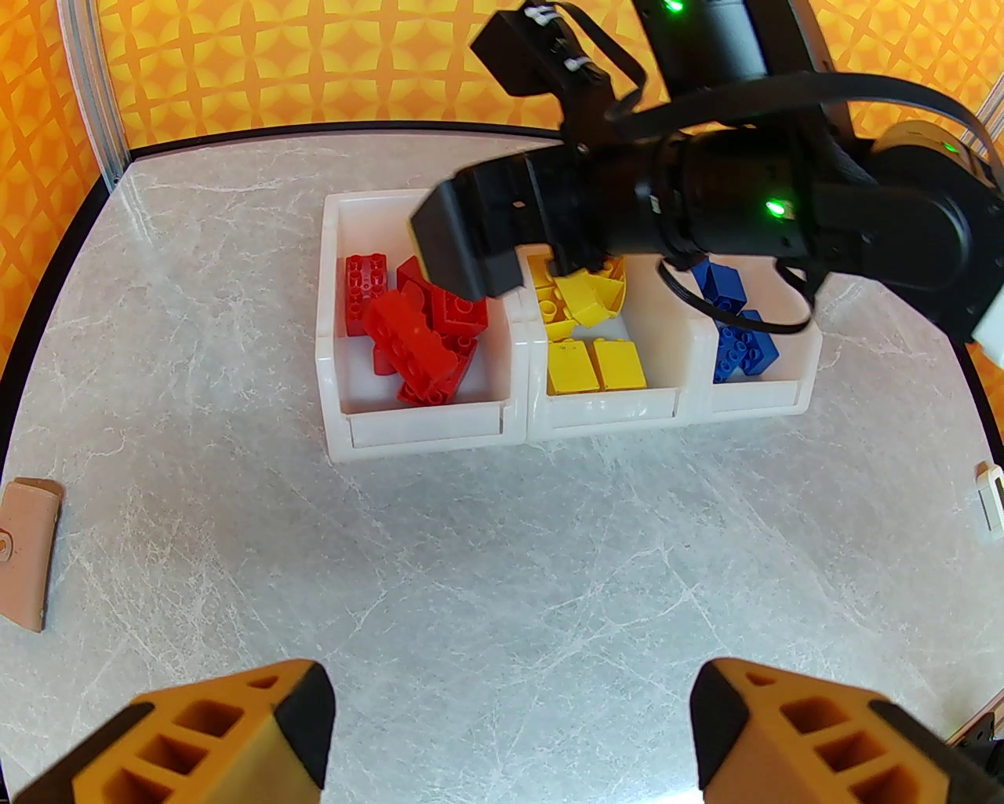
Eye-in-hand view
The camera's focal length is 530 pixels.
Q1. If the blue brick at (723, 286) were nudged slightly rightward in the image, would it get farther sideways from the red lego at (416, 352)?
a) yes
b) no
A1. a

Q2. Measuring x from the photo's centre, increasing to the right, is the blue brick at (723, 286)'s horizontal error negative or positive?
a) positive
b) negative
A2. a

